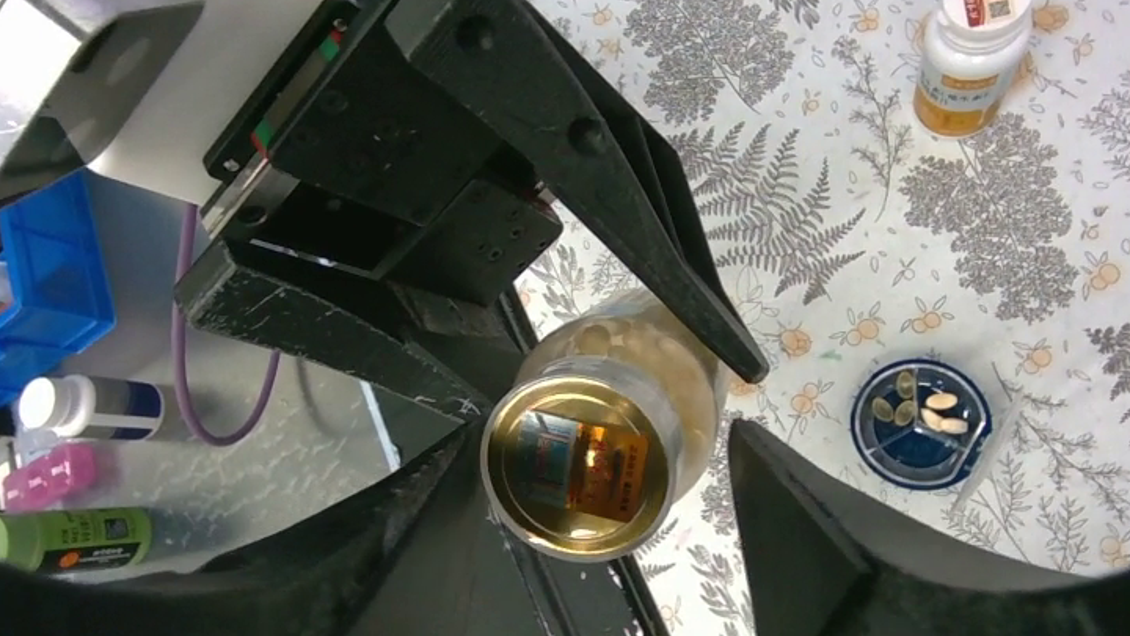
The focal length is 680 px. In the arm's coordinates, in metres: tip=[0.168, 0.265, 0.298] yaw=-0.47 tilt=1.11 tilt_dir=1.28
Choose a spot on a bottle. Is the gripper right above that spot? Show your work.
Bottle: at (980, 30)
Spot straight below the gripper: (610, 431)
Error right in the picture: about 0.121 m
Error up in the picture: about 0.201 m
Picture right, in the arm's axes = (cos(yaw), sin(yaw)) = (cos(-0.47), sin(-0.47)) = (0.892, -0.453)
Picture up, in the arm's axes = (-sin(yaw), cos(yaw)) = (0.453, 0.892)
Move = error right * picture right + error up * picture up = 0.121 * (0.892, -0.453) + 0.201 * (0.453, 0.892) = (0.199, 0.124) m
Goal = tip + move = (0.168, 0.265) + (0.199, 0.124) = (0.367, 0.389) m
Distance to move = sqrt(0.199^2 + 0.124^2) = 0.234 m
Lined up (within 0.02 m)? 0.234 >= 0.02, so no
